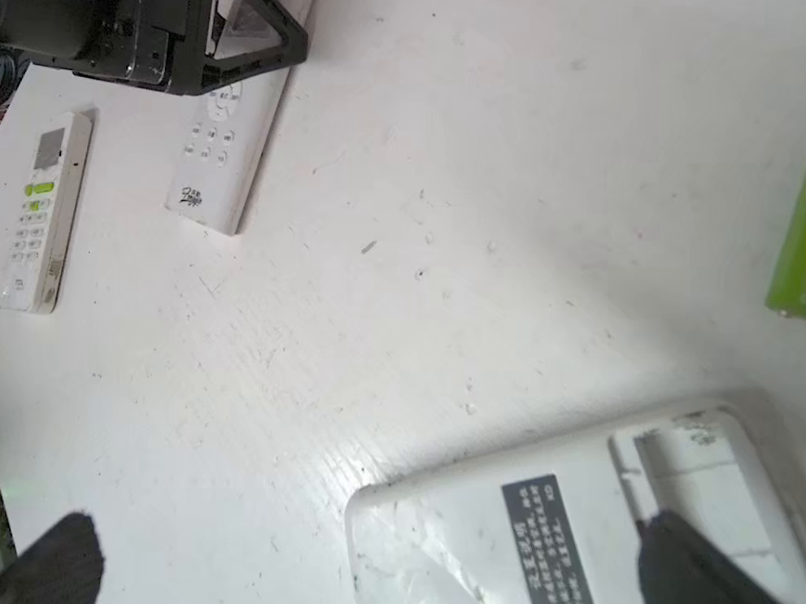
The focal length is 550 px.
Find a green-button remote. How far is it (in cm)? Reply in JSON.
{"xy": [41, 210], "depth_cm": 38.8}
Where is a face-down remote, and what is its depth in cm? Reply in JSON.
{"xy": [480, 574], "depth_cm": 16.5}
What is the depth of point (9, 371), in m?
0.398
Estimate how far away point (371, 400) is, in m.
0.219
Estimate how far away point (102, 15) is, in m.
0.215
